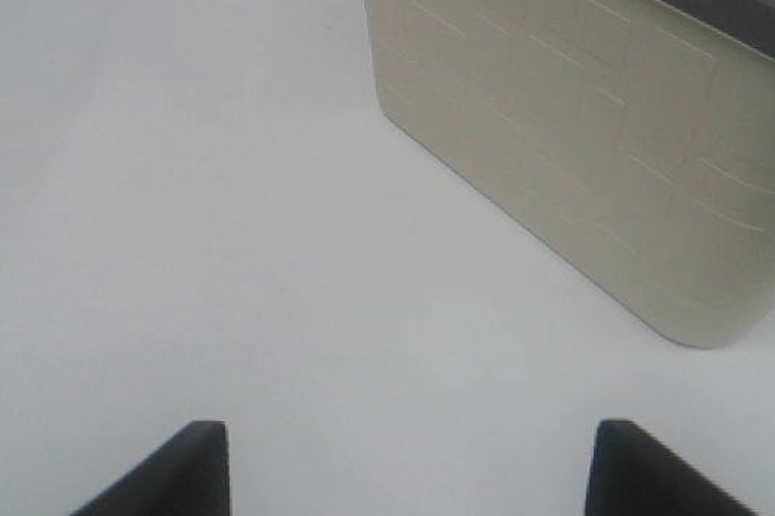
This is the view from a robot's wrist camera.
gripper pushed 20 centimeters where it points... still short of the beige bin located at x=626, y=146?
Yes.
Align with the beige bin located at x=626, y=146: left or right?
Right.
